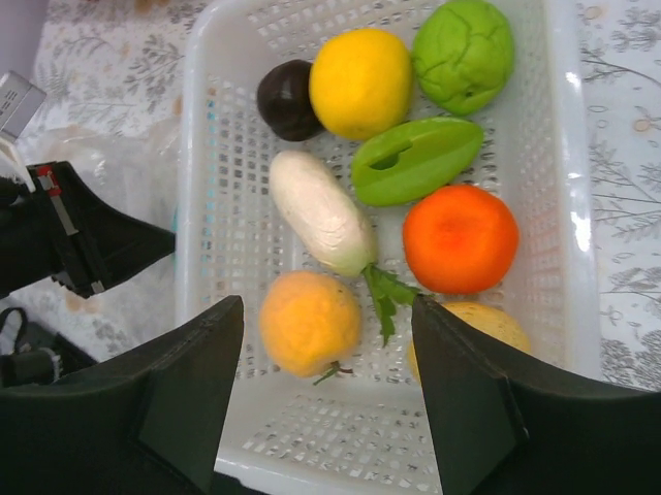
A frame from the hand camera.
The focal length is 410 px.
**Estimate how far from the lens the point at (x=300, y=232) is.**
The camera sees the point at (x=300, y=232) at a depth of 31.5 cm.

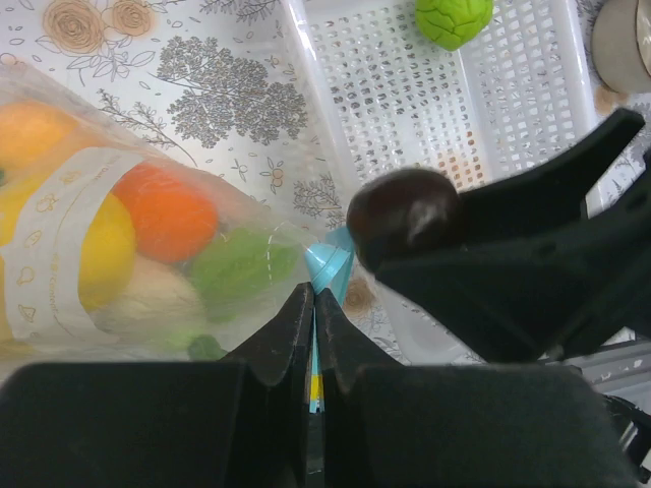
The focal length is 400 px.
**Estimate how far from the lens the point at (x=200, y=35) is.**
The camera sees the point at (x=200, y=35) at a depth of 32.6 cm.

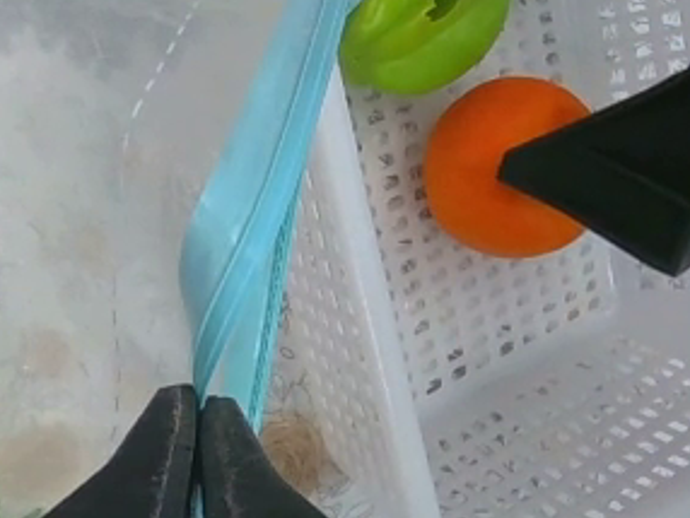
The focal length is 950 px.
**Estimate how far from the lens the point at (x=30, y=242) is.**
The camera sees the point at (x=30, y=242) at a depth of 31.4 cm.

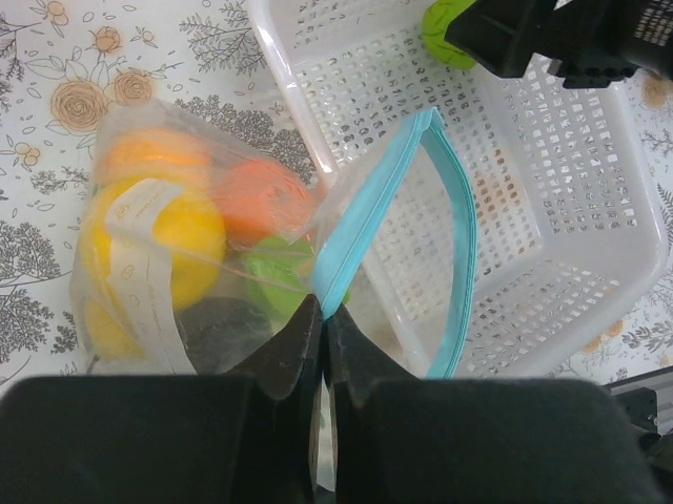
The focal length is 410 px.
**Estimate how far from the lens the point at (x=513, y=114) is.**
The camera sees the point at (x=513, y=114) at a depth of 40.7 cm.

